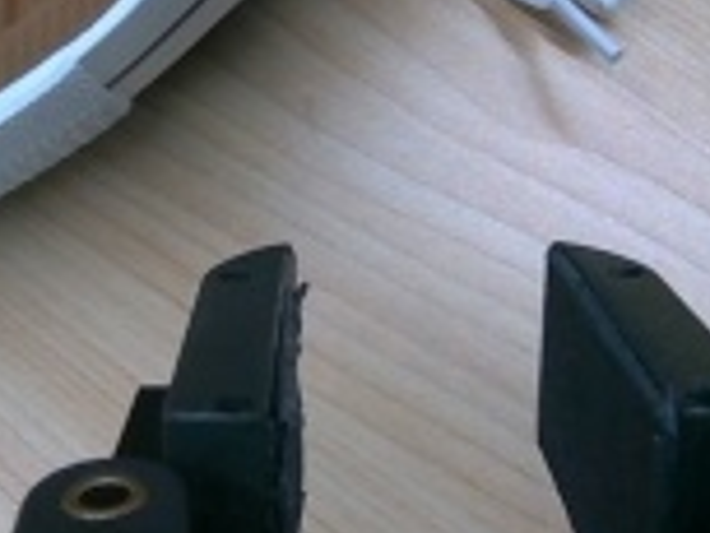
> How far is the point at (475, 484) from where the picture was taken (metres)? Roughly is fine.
0.18 metres
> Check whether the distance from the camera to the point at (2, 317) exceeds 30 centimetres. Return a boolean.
false
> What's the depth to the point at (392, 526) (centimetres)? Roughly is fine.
18 centimetres
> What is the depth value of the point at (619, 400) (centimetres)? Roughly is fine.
8 centimetres
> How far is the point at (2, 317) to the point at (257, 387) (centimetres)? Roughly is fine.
12 centimetres
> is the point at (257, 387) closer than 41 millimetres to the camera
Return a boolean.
false
